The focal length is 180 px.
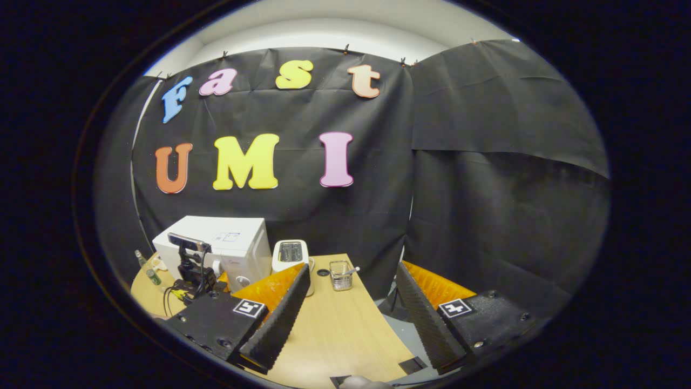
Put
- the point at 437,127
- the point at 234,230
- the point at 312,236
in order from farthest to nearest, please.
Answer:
the point at 312,236
the point at 437,127
the point at 234,230

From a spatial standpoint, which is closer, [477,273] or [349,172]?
[477,273]

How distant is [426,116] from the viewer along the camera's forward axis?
0.745 metres

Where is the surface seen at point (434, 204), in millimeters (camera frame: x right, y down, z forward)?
(426, 31, 775)

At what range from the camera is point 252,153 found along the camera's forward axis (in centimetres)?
73.9

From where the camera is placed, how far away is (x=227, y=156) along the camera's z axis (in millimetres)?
691

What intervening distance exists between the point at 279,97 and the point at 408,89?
2.423ft

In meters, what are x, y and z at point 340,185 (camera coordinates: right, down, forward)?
(-0.032, -0.078, 0.856)

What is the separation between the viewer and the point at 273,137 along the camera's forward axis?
2.474 feet

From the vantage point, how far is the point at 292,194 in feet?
2.681

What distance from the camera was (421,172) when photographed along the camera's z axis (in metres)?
0.852

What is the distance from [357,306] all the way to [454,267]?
48.6 centimetres

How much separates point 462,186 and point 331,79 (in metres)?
0.898

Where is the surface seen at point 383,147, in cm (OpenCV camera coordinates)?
(18.9, -30.8, 87.1)

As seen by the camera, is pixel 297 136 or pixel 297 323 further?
pixel 297 136

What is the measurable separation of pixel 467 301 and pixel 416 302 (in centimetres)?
3.4

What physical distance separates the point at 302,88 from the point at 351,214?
81.8 centimetres

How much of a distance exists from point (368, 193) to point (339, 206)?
17.0cm

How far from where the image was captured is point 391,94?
795 millimetres

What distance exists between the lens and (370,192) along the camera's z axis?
0.905 m

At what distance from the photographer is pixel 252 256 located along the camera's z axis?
1.441 ft

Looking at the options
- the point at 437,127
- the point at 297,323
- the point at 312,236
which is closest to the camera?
the point at 297,323

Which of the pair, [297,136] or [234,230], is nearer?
[234,230]
